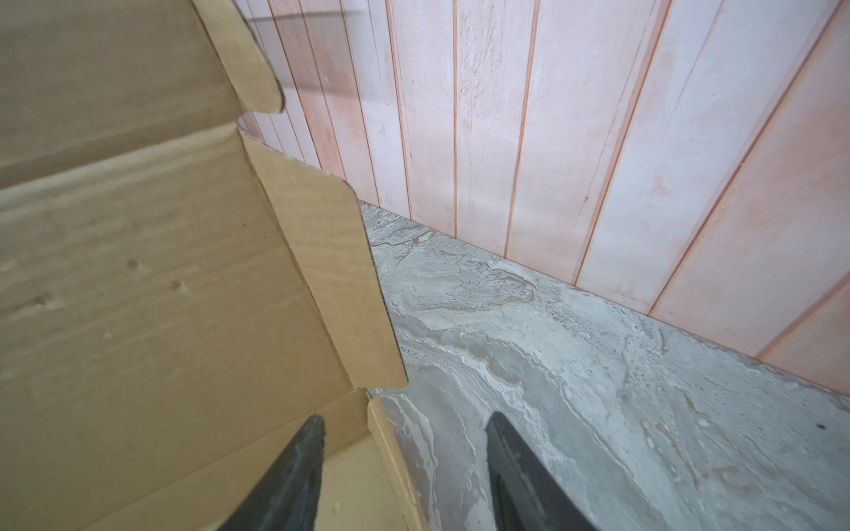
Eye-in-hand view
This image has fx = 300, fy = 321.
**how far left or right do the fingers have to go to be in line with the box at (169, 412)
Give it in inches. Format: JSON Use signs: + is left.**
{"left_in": 4.6}

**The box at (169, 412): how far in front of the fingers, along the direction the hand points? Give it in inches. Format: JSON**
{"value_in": 1.6}

